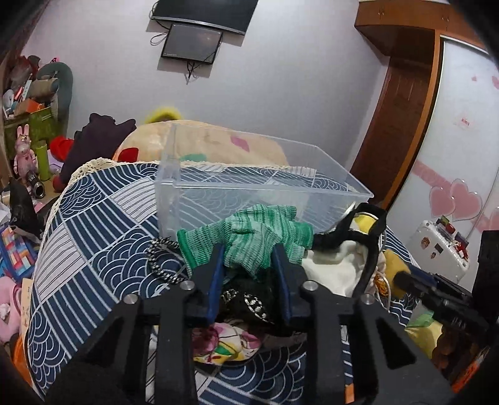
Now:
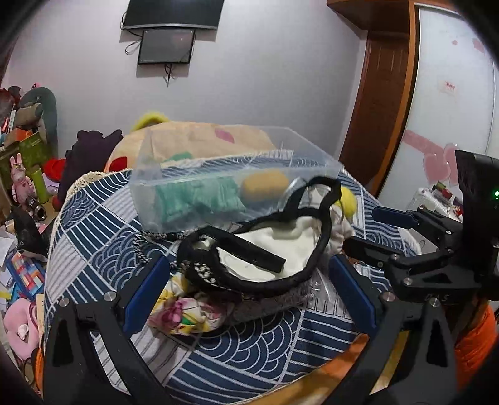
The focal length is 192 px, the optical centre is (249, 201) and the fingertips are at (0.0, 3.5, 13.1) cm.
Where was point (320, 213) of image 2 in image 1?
[368, 240]
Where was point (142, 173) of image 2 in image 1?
[165, 171]
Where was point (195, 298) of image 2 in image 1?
[231, 325]
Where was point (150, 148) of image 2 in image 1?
[172, 144]
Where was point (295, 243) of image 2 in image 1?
[337, 268]
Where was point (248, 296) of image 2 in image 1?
[298, 332]
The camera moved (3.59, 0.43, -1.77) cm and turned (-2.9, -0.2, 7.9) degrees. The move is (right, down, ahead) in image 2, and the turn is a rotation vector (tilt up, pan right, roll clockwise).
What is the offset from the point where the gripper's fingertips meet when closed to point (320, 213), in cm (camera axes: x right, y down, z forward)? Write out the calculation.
In image 1: (368, 240)
Lens distortion: too large to triangulate
Estimated depth ≈ 14.1 cm
Right of the camera ≈ 5.5 cm
Down from the camera ≈ 1.0 cm
From the fingertips = (right, down, depth) - fingertips = (5.5, 1.0, 14.1) - (0.0, 3.5, 13.1) = (5.5, -2.5, 1.0) cm
Between the fingers? no
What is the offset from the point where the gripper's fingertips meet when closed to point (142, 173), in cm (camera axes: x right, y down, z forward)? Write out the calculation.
In image 1: (165, 171)
Lens distortion: too large to triangulate
Estimated depth ≈ 18.6 cm
Right of the camera ≈ -11.7 cm
Down from the camera ≈ -3.1 cm
From the fingertips = (right, down, depth) - fingertips = (-11.7, -3.1, 18.6) - (0.0, 3.5, 13.1) = (-11.7, -6.6, 5.5) cm
Between the fingers? no
